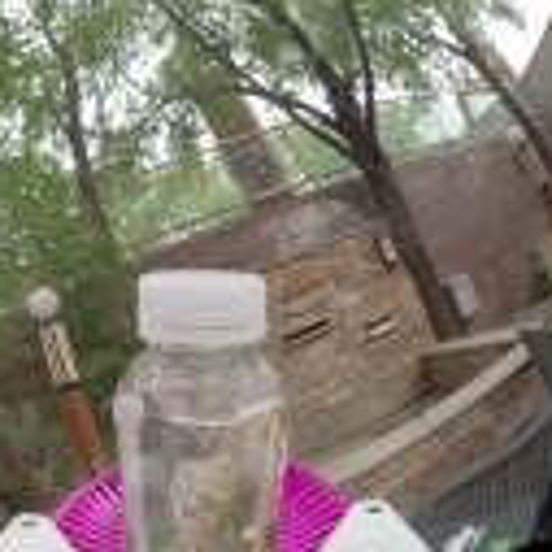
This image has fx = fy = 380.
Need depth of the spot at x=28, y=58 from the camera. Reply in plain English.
Along the camera's viewing axis, the spot at x=28, y=58 is 2363 millimetres out.
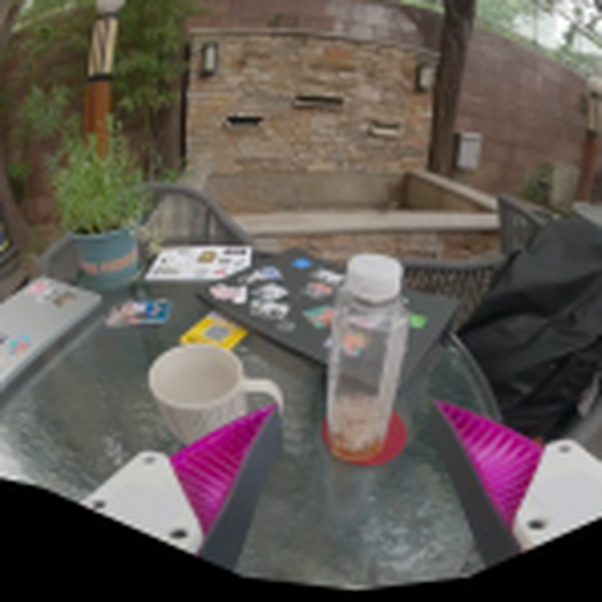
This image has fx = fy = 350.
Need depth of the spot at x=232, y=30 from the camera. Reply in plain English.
Along the camera's viewing axis, the spot at x=232, y=30 is 2428 millimetres out.
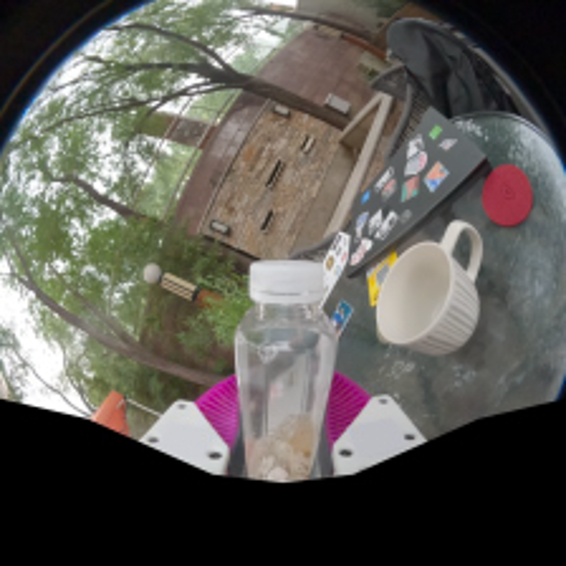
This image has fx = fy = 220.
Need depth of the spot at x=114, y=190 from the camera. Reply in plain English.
Along the camera's viewing axis, the spot at x=114, y=190 is 2180 millimetres out.
